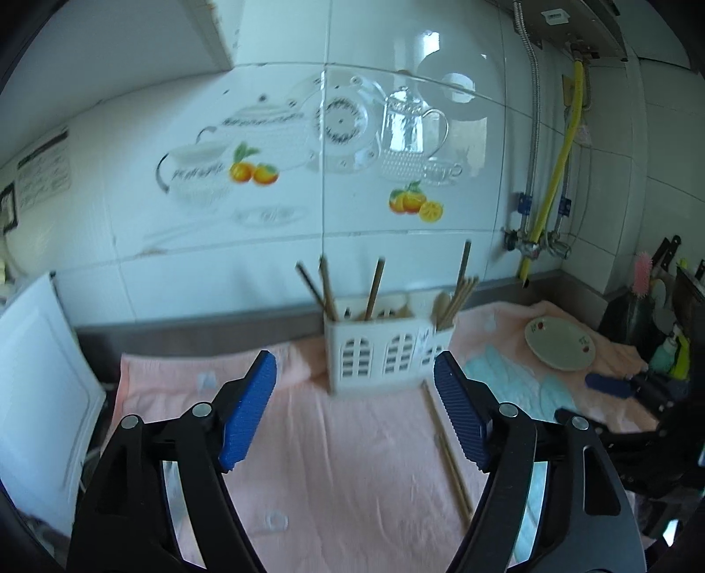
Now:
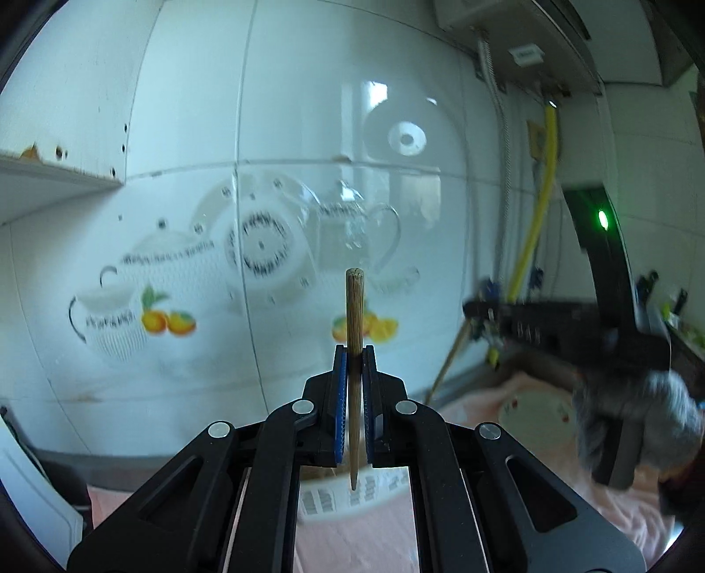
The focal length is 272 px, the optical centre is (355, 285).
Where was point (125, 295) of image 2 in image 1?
[219, 150]
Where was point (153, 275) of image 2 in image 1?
[248, 134]
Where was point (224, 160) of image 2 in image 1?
[316, 60]
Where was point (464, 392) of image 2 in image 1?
[495, 299]
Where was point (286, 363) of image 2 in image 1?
[347, 222]
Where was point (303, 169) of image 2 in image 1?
[376, 74]
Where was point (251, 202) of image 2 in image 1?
[336, 90]
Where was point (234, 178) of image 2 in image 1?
[323, 73]
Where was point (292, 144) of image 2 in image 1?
[368, 56]
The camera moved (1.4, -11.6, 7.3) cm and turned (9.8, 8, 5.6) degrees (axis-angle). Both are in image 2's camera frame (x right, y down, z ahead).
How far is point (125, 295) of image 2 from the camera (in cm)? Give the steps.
Match in image 1: (219, 150)
Lens distortion: too large to triangulate
Estimated depth ≈ 20.9 cm
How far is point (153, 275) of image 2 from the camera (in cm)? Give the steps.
Match in image 1: (248, 134)
Lens distortion: too large to triangulate
Estimated depth ≈ 22.2 cm
